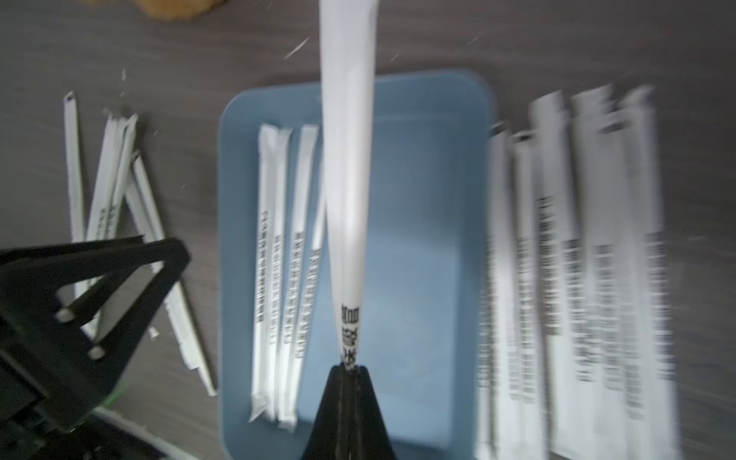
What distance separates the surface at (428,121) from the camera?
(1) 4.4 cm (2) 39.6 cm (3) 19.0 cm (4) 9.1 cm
(3) 19.0 cm
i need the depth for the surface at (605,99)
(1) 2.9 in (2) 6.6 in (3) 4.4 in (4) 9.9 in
(2) 6.6 in
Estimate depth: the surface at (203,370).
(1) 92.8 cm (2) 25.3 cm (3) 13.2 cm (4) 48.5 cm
(2) 25.3 cm
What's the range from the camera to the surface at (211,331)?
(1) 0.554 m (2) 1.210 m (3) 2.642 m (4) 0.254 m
(4) 0.254 m
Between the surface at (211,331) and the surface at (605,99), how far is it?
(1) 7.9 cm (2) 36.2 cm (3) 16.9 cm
(2) 36.2 cm
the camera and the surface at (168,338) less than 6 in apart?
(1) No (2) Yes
(1) No
